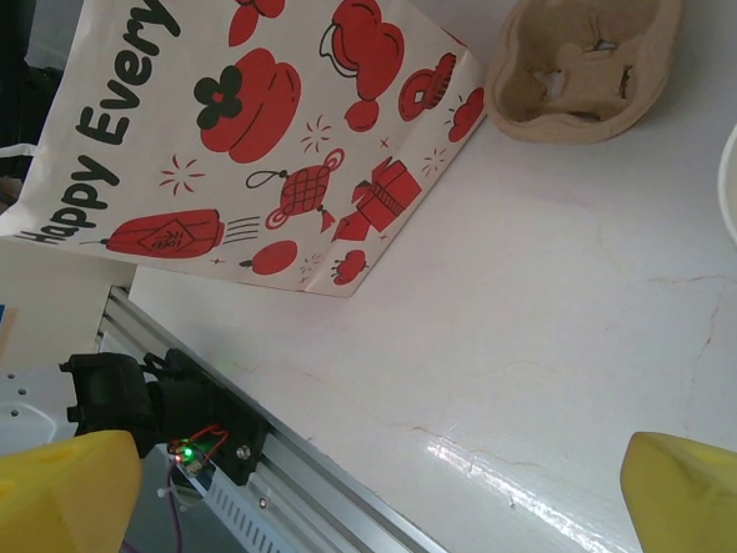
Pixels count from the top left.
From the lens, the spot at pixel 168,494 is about 54.5 cm away.
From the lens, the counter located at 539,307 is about 32.2 cm away.
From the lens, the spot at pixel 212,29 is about 21.9 cm away.
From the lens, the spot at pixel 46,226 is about 23.2 cm away.
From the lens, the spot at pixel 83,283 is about 70.9 cm away.
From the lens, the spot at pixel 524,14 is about 31.1 cm away.
